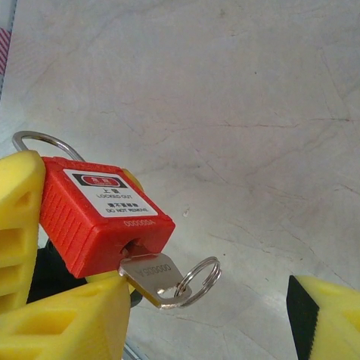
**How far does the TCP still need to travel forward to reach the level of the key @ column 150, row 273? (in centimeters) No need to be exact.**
1 centimeter.

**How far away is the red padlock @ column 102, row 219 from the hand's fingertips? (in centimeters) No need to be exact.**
4 centimeters.

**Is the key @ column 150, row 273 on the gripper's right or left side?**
Left.

